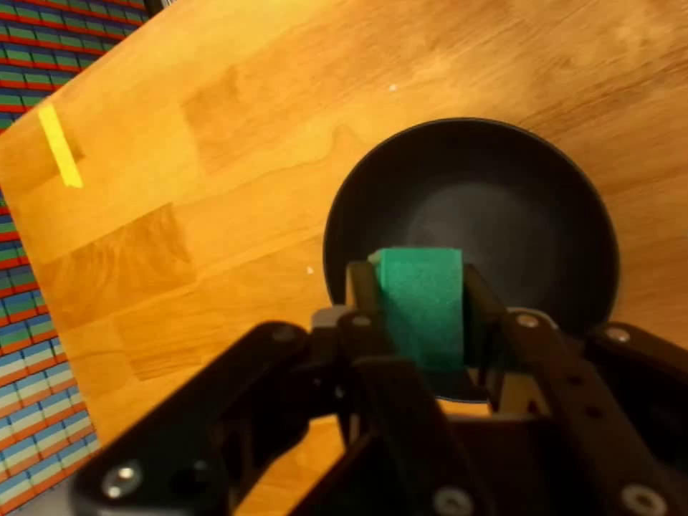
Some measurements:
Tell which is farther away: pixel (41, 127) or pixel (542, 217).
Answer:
Pixel (41, 127)
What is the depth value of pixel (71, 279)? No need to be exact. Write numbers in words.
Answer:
Twenty-two inches
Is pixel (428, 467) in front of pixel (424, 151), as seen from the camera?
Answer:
Yes
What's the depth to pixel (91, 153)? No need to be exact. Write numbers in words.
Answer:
Twenty inches
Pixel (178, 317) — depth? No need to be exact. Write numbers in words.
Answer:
Twenty inches
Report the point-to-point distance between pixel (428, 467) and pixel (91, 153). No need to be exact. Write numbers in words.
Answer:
Twenty-one inches
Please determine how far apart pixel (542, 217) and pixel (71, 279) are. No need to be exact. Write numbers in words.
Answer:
Nineteen inches
